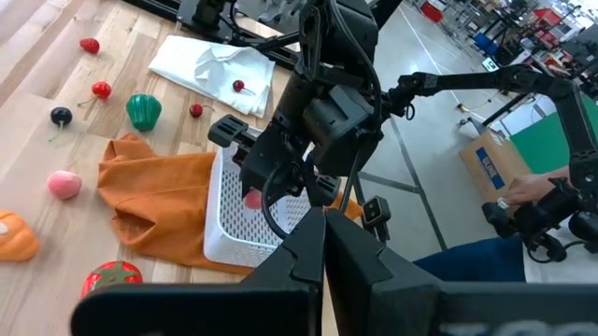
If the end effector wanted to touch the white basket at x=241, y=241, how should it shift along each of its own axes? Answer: Left by 7.7 centimetres, down by 13.5 centimetres and forward by 19.5 centimetres.
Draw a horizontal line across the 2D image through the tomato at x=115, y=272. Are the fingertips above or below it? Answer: Above.
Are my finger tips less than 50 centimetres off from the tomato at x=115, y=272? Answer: Yes.
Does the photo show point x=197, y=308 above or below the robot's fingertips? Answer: Below.
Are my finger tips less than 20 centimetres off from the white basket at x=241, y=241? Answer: No.
